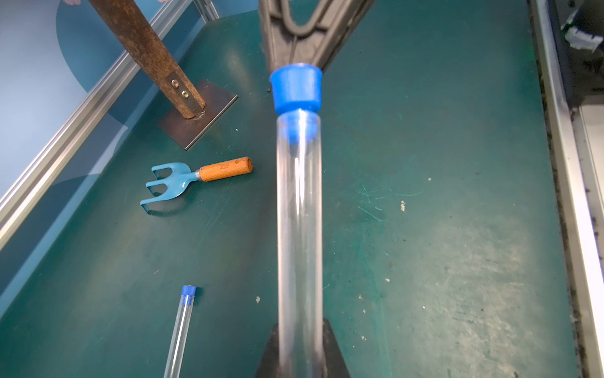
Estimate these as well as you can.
Operator: which one is more distant the spot at pixel (79, 253) or the spot at pixel (393, 206)
Answer in JSON.
Robot: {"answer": "spot at pixel (79, 253)"}
Operator: From where this photo was taken, how far away is the spot at pixel (465, 297) in mm? Answer in JSON.
Robot: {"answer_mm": 181}
Operator: Compute the depth of the spot at pixel (246, 161) in camera coordinates. Give it in mm. Answer in JSON.
Robot: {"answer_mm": 293}
